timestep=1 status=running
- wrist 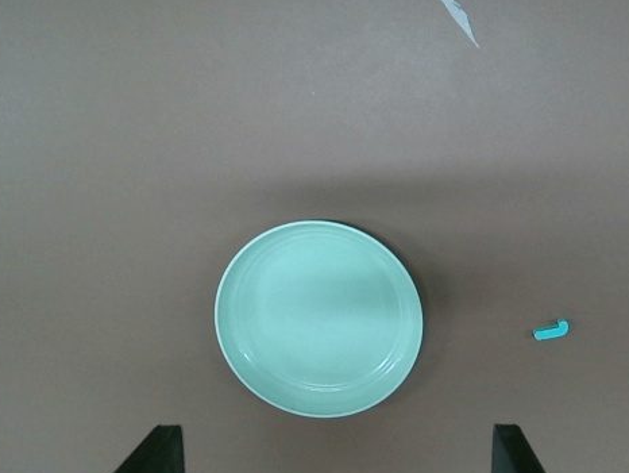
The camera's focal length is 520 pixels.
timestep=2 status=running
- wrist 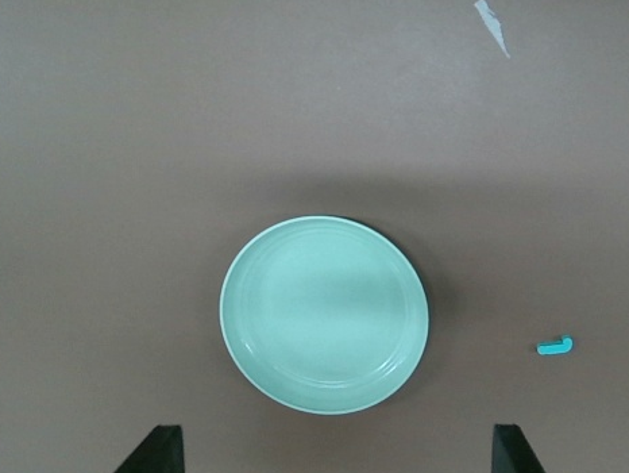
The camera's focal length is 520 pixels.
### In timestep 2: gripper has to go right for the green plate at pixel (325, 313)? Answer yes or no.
no

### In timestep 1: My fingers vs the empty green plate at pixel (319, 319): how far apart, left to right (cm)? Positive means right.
-4.3

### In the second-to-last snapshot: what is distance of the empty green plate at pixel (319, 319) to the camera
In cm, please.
51.6

